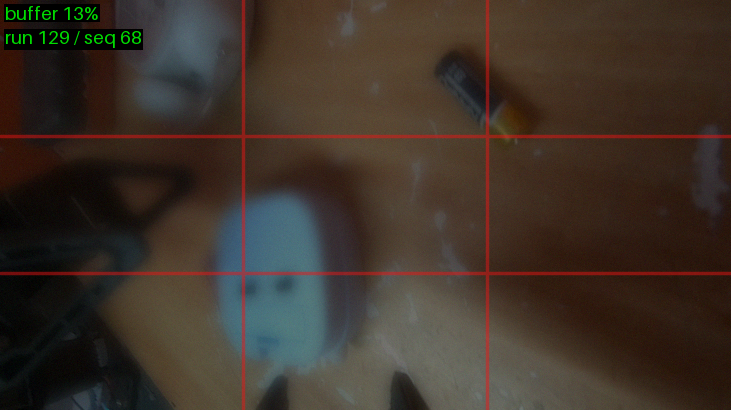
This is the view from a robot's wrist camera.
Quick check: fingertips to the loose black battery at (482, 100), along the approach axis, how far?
7.2 cm.
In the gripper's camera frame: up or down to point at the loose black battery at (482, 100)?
Up.
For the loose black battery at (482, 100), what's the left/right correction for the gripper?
5.9 cm to the right.
